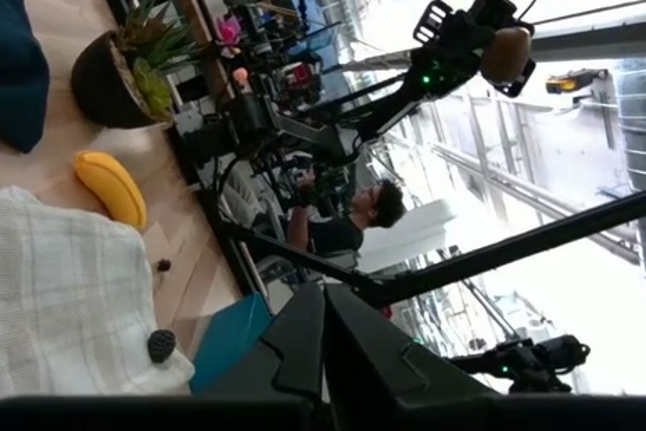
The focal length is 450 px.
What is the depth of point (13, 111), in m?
0.317
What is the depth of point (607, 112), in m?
3.066
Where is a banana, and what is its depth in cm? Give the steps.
Location: (101, 173)
Endpoints: (82, 151), (145, 225)
Size in the image = sqrt((145 - 82)**2 + (225 - 151)**2) = 97 px
Actual size ~ 8.9 cm
Distance = focal length * actual size / size in the image = 450 * 8.9 / 97 = 41.3 cm
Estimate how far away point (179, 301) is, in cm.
53.8
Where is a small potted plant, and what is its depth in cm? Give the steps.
Location: (139, 51)
Endpoints: (86, 117), (188, 35)
Size in the image = sqrt((188 - 86)**2 + (117 - 35)**2) = 131 px
Actual size ~ 14.4 cm
Distance = focal length * actual size / size in the image = 450 * 14.4 / 131 = 49.5 cm
